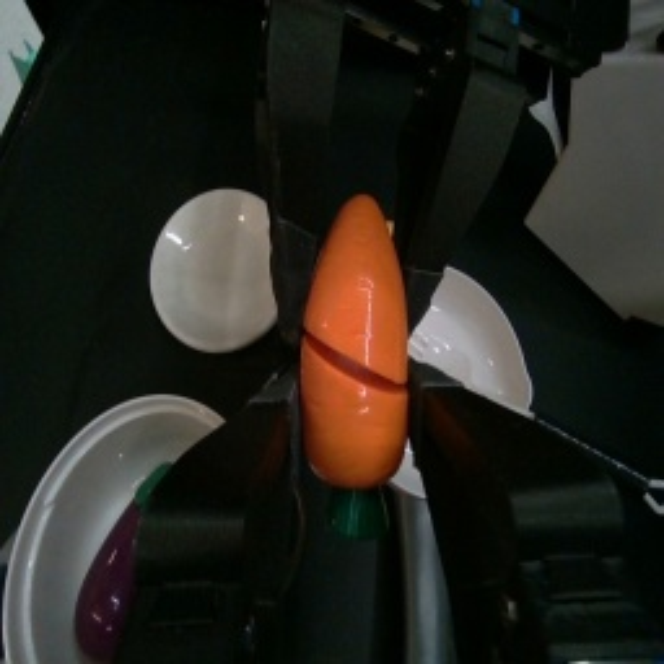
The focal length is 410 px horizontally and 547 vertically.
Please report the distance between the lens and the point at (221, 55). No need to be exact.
392 mm.

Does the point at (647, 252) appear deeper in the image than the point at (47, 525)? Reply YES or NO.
YES.

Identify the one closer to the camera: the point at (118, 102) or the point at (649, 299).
The point at (649, 299).

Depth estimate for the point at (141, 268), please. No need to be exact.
303 mm.

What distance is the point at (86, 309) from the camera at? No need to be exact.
289 mm.

